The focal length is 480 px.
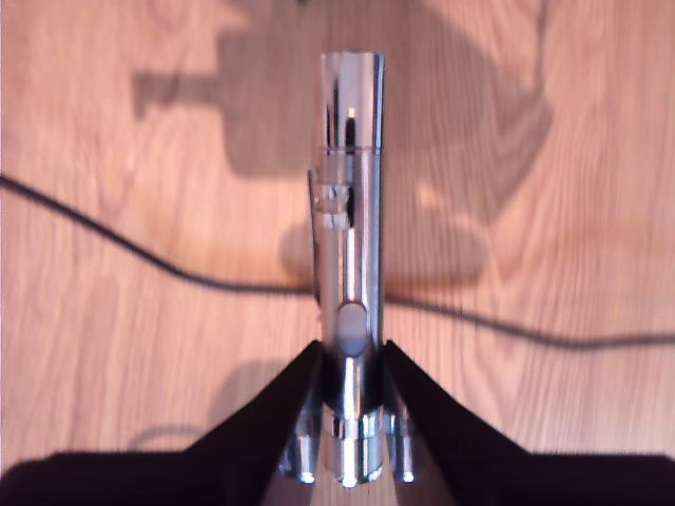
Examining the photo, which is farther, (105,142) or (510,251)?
(510,251)

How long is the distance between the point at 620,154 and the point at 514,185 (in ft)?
0.22

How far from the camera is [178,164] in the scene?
0.674ft

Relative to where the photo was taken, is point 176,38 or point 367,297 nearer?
point 367,297

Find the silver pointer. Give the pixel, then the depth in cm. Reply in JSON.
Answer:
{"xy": [352, 211], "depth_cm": 10.9}

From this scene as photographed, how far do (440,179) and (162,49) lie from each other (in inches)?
5.42

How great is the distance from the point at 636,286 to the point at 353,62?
0.23m

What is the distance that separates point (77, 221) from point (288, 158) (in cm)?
9.1

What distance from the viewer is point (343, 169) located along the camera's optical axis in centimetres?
10.7

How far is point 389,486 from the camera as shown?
223 mm

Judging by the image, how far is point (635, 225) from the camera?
0.26 m

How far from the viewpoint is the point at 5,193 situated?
18.9 centimetres

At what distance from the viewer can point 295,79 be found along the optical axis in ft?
0.72

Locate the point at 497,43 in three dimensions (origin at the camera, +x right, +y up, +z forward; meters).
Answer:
(0.078, 0.107, 0.245)

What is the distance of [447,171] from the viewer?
0.24 m

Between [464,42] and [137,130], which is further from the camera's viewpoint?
[464,42]

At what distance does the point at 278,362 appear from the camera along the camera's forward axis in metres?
0.21

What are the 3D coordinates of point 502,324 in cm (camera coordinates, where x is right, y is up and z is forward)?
(7.9, -3.6, 24.1)
